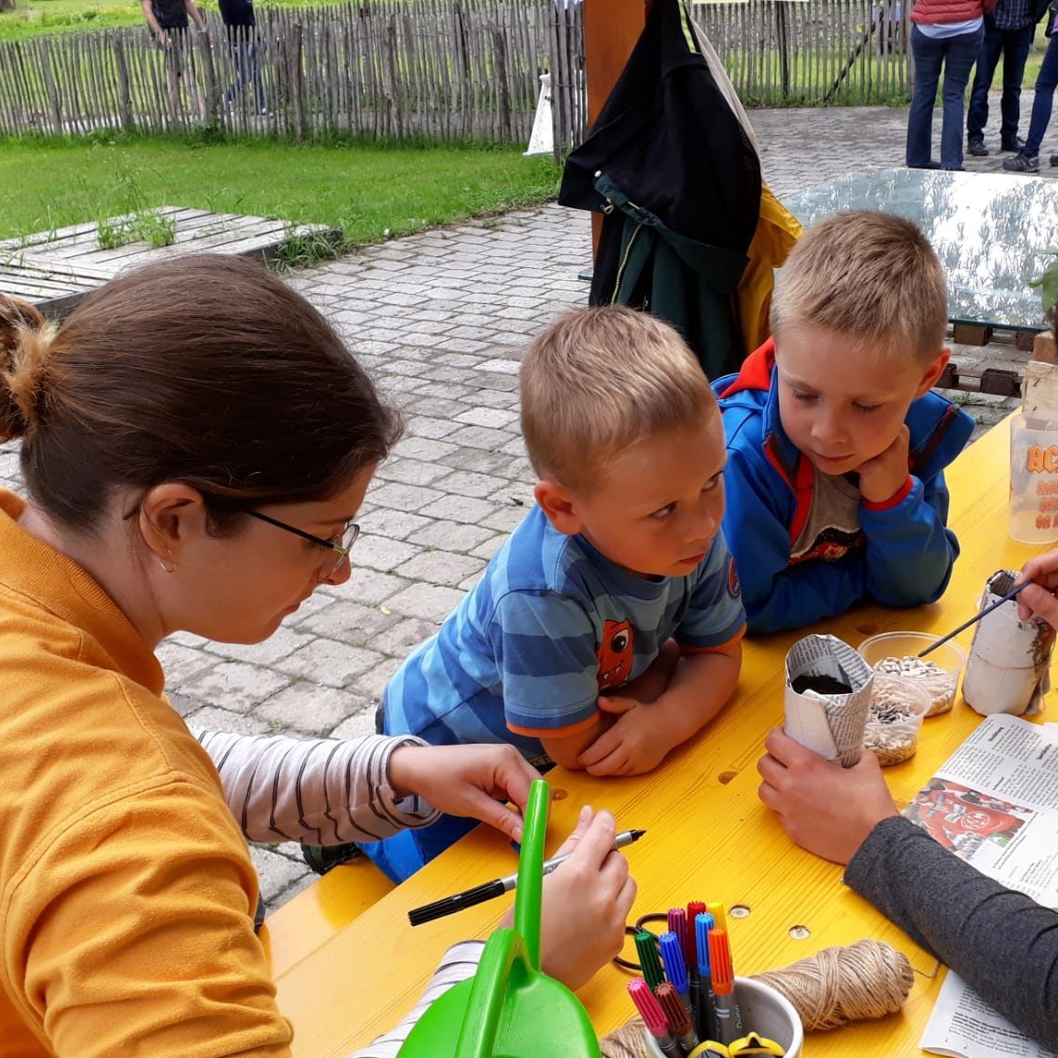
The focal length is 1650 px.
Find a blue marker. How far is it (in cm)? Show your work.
Position in the image: (704, 966)
Edges: (702, 912), (702, 1026)
Size in the image = 1026 - 912 = 114 px
True size ≈ 6.3 cm
Depth = focal length × true size / size in the image = 1650 × 6.3 / 114 = 91.2 cm
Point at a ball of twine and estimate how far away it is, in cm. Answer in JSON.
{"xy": [812, 1000], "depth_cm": 102.5}
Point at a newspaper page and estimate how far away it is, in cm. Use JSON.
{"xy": [1043, 856], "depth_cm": 118.1}
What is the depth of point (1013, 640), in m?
1.336
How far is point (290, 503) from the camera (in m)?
1.042
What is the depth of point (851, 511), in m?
1.564
